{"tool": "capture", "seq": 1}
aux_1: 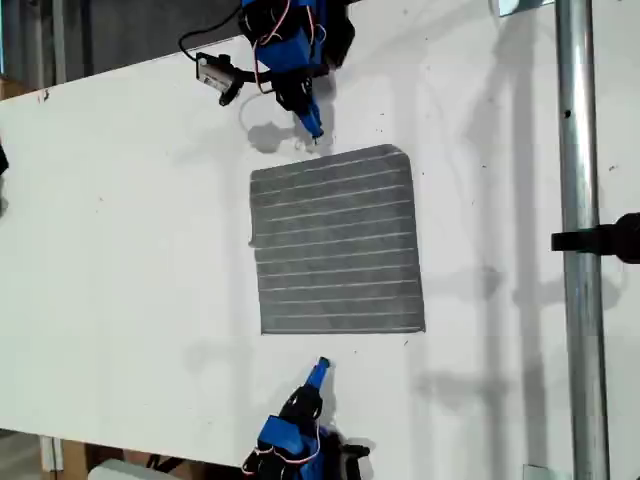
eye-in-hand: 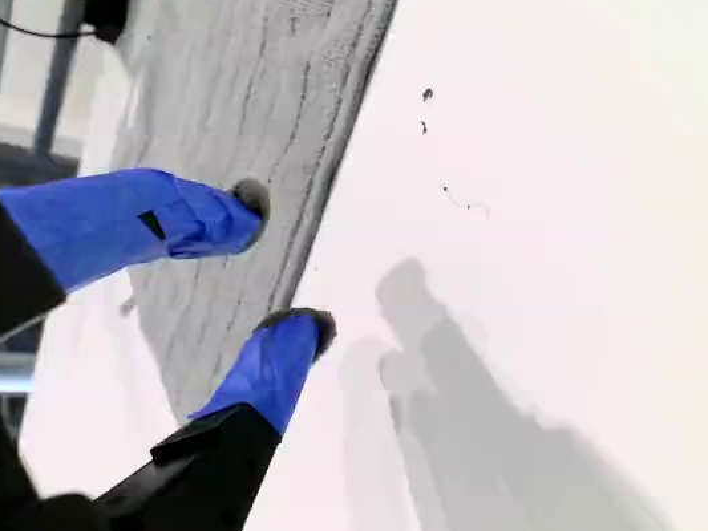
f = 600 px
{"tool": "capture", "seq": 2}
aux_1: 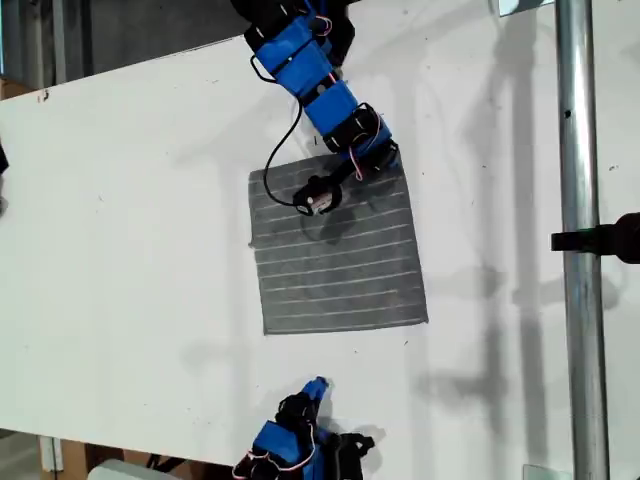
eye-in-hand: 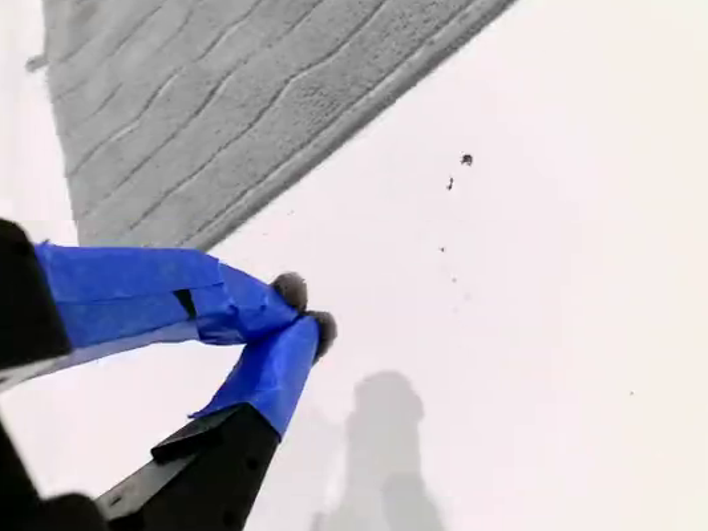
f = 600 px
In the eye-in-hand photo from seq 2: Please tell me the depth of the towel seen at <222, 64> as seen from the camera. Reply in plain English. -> That's 25 cm.
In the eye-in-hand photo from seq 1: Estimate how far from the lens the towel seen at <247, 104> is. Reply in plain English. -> It's 26 cm away.
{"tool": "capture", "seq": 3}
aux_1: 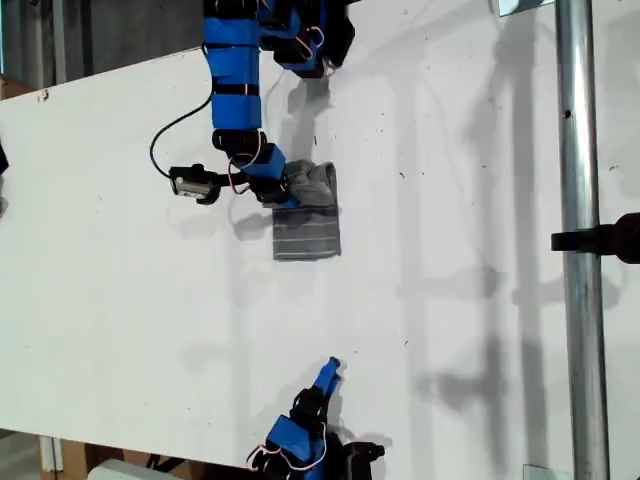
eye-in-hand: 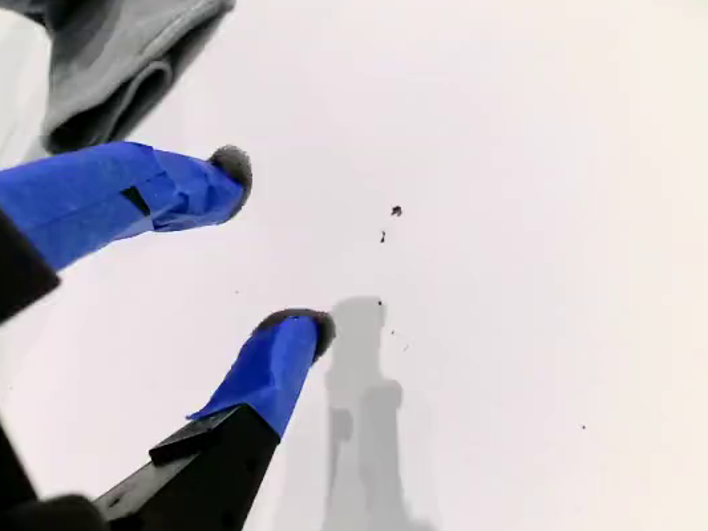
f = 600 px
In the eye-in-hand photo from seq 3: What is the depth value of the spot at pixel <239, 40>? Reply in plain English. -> The spot at pixel <239, 40> sits about 26 cm away.
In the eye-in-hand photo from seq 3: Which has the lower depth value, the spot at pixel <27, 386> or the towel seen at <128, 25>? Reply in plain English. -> The nearer one is the spot at pixel <27, 386>.
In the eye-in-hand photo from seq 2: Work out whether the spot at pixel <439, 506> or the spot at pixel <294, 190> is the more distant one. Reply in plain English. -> the spot at pixel <294, 190>
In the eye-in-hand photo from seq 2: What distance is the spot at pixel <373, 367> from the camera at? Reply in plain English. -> Maybe 18 cm.
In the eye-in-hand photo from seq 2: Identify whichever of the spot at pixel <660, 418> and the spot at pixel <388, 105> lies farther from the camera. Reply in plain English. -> That's the spot at pixel <388, 105>.
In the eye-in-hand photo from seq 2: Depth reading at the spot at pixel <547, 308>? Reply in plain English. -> Depth: 15 cm.
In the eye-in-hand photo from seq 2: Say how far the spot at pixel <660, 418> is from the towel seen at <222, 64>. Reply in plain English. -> The distance is about 21 cm.
